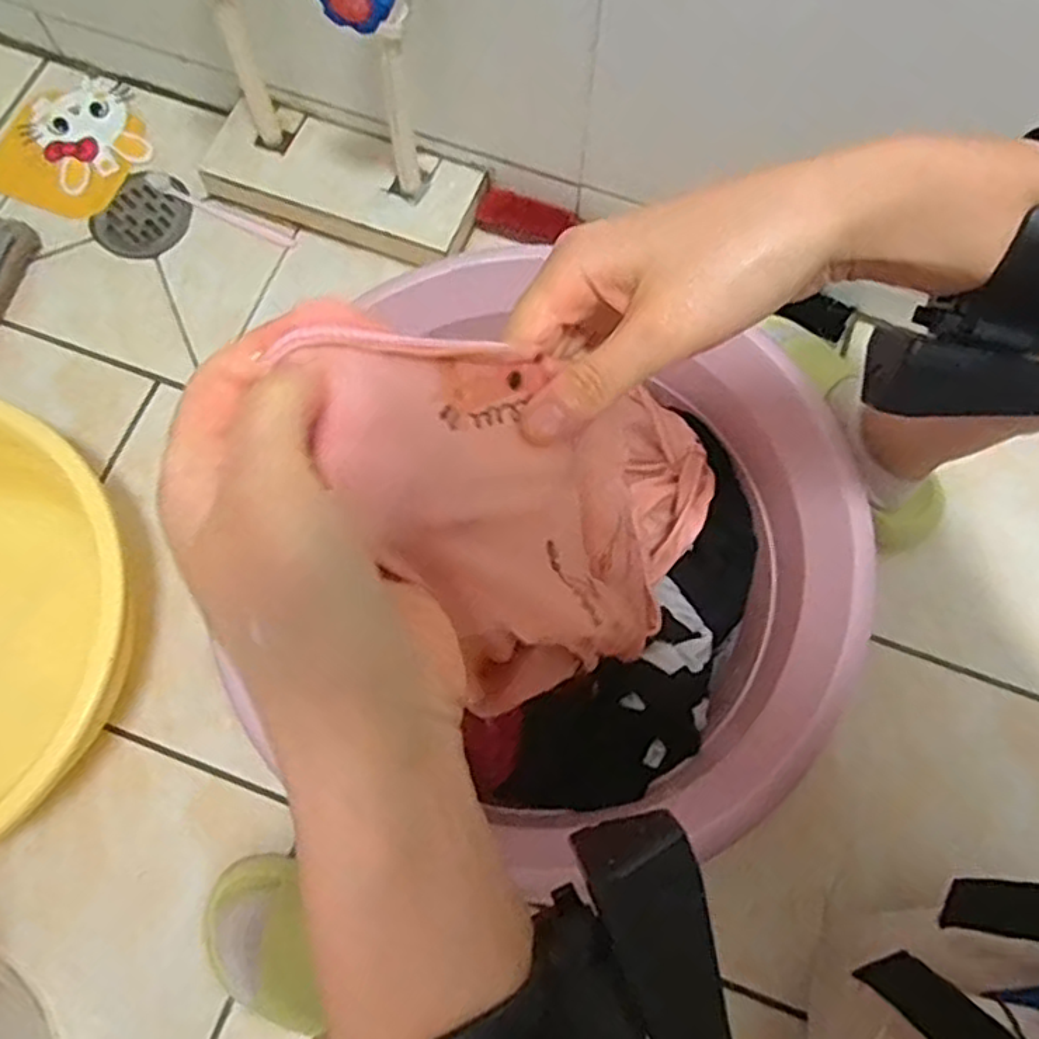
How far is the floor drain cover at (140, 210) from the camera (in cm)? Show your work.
Opposite edges: (89, 219), (191, 218)
Real size ≈ 10.8 cm
Size in the image = √((191 − 89)² + (219 − 218)²) = 102 px
Focal length ≈ 820 px
Depth = focal length × real size ÷ size in the image = 820 × 10.8 ÷ 102 = 86.8 cm
